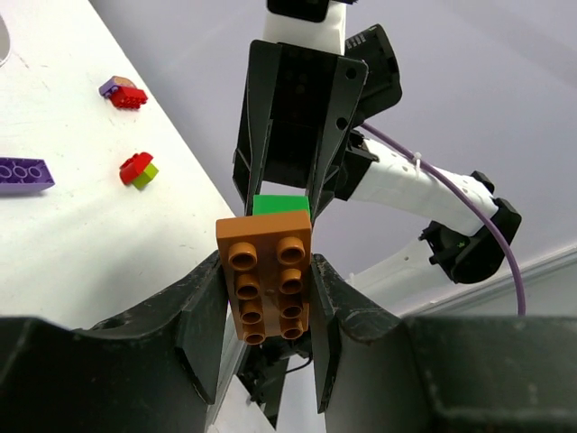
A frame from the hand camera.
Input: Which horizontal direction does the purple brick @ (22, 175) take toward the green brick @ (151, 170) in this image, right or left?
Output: Right
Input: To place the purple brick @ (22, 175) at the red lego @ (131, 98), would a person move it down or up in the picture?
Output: Up
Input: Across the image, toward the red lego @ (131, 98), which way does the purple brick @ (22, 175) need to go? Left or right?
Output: Right
